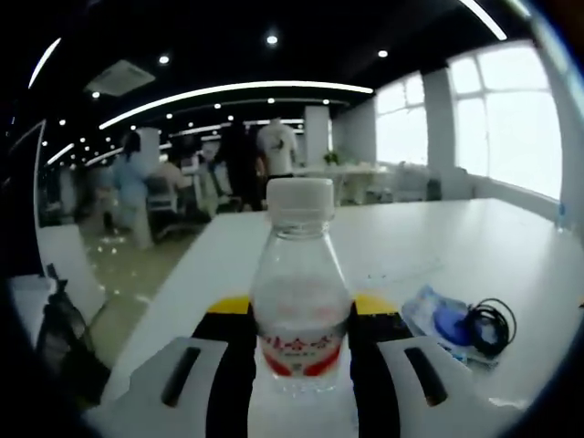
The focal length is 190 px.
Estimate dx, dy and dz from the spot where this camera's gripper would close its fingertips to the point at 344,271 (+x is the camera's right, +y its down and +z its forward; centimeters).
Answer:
(10.5, 8.1, 29.6)

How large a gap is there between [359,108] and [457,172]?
170.06 inches

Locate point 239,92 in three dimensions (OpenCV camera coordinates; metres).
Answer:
(-1.489, -3.014, 3.970)

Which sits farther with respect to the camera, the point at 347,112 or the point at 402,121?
the point at 347,112

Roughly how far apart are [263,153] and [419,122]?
2.74 m

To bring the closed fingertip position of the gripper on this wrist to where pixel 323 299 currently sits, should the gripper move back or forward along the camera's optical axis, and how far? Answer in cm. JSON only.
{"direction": "back", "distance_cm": 4.6}

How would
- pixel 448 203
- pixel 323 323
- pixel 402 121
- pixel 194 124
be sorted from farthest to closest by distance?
pixel 194 124 > pixel 402 121 > pixel 448 203 > pixel 323 323

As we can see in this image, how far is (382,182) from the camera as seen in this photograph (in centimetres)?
286.0

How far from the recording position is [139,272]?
1526 mm

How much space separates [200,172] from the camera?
10.273 ft

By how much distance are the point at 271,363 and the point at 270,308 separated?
4.9cm

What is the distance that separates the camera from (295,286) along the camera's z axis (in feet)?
0.26

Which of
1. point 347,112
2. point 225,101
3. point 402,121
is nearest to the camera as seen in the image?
point 402,121

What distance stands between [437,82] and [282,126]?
8.472ft

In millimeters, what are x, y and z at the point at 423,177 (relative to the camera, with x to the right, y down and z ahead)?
(1634, -476, 2131)

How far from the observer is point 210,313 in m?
0.08

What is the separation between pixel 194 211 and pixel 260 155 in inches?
57.68

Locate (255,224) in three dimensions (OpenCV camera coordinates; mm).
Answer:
(-174, 40, 747)

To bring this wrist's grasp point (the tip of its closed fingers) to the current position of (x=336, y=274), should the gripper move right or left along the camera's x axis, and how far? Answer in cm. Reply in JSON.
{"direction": "right", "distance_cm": 1.9}

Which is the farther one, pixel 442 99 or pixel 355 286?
pixel 442 99

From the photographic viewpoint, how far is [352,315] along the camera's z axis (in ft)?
0.29

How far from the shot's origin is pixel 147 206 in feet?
6.68

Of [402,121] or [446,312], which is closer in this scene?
[446,312]

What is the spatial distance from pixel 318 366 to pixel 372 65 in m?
4.38

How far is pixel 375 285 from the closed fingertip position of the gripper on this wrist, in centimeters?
30.2

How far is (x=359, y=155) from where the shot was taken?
5.01 m

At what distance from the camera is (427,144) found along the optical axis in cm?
254.8
